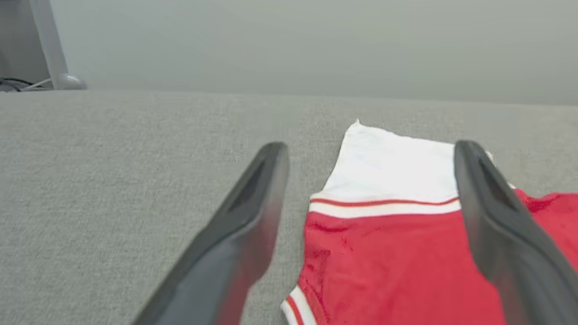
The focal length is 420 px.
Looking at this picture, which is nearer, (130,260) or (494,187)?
(494,187)

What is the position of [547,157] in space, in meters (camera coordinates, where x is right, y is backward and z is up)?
(0.244, -0.365, 0.004)

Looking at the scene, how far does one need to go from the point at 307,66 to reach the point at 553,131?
0.395m

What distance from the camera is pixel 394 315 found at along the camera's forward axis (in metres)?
0.240

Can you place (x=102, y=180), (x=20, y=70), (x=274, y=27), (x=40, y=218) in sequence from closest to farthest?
1. (x=40, y=218)
2. (x=102, y=180)
3. (x=274, y=27)
4. (x=20, y=70)

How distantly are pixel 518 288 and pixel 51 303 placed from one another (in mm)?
259

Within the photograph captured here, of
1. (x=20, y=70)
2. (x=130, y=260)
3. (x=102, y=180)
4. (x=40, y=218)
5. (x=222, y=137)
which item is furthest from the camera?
(x=20, y=70)

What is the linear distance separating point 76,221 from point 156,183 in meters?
0.056

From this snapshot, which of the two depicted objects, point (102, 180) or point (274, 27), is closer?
point (102, 180)

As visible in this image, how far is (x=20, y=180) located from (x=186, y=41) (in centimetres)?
39.2

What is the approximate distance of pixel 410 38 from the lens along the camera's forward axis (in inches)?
25.40

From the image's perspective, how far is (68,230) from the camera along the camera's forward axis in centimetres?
29.6

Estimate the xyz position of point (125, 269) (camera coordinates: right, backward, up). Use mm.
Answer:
(-96, -272, -63)

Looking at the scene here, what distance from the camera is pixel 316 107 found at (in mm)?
436

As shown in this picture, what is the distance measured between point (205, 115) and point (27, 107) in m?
0.171

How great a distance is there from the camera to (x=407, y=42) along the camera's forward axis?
65.0 cm

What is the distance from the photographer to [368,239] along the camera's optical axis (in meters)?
0.280

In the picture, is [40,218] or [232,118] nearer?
[40,218]

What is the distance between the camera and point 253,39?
660 mm

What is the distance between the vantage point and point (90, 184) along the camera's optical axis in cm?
33.1

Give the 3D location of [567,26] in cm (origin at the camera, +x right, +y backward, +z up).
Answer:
(46.0, -61.6, 22.5)

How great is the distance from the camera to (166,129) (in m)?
0.390

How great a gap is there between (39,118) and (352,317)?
336mm
